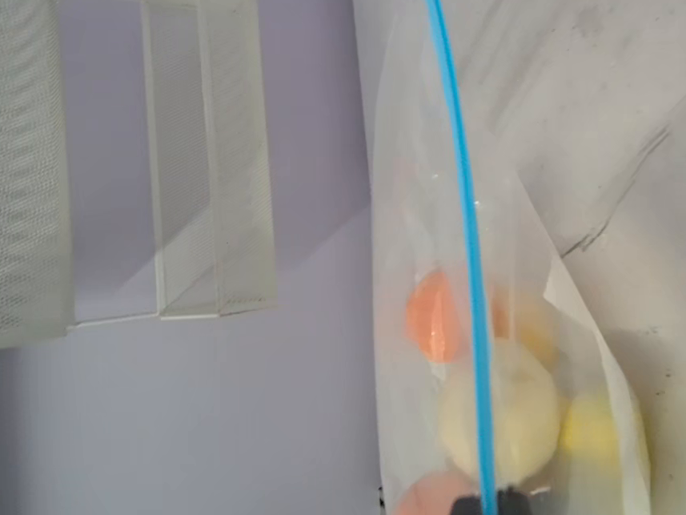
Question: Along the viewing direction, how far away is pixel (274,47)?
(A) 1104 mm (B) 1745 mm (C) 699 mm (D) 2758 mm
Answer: (C)

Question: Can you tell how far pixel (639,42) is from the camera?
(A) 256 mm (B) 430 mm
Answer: (A)

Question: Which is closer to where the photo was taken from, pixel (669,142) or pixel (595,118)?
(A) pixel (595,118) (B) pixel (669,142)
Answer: (B)

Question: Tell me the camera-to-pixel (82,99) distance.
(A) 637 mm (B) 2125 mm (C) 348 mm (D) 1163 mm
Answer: (A)

